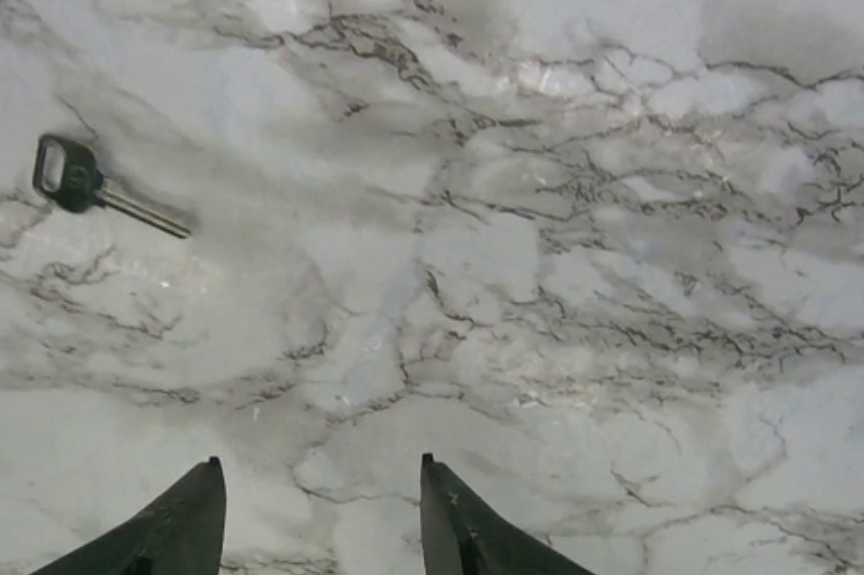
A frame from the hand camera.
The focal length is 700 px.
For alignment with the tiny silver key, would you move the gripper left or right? left
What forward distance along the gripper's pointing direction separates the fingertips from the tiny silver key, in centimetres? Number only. 11.7
